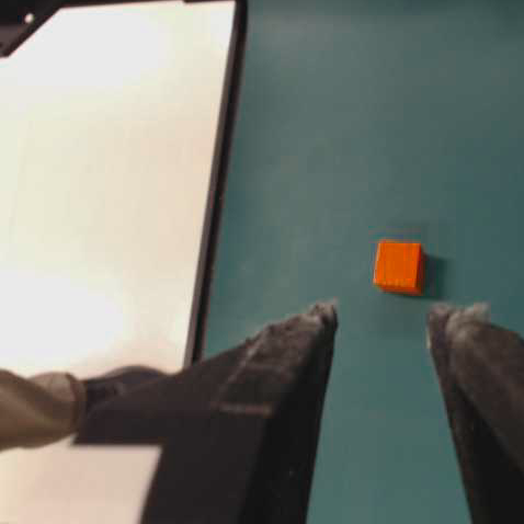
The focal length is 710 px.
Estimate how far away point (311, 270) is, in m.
0.43
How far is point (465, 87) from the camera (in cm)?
42.7
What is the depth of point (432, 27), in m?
0.44
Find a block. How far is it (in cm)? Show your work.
Location: (397, 265)
Opposite edges: (397, 293), (401, 243)
Apparent span = √((401 - 397)² + (293 - 243)²) = 50 px
True span ≈ 2.9 cm
Depth = focal length · true span / apparent span = 710 · 2.9 / 50 = 41.2 cm
